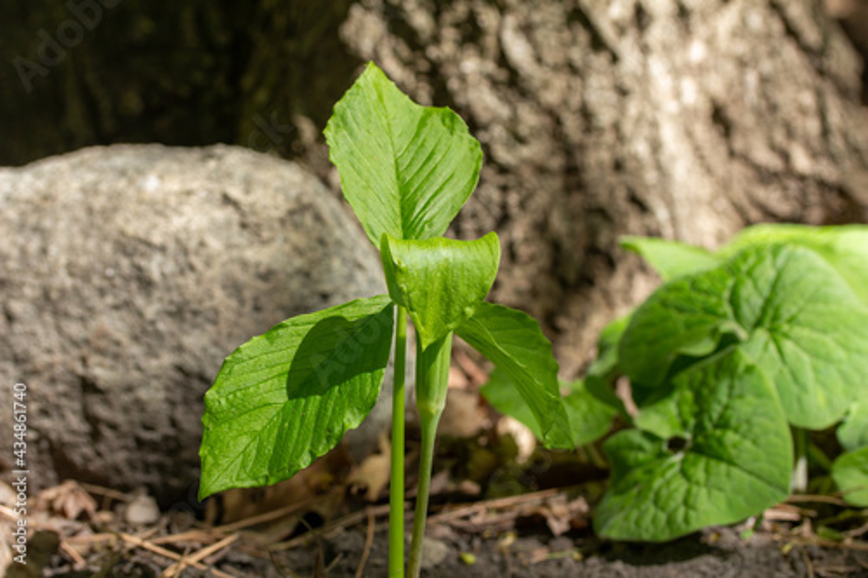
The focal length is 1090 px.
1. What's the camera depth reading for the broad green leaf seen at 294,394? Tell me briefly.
42.2 centimeters.
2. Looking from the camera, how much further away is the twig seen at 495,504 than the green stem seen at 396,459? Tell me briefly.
By about 19.6 centimeters.
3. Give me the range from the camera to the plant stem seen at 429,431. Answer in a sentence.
I'd say 45.3 centimeters.
